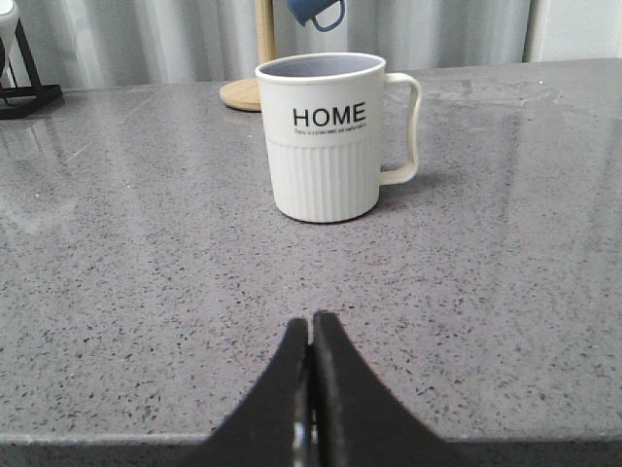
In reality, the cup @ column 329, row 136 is 10.4cm wide.
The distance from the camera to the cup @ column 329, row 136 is 29.0cm.
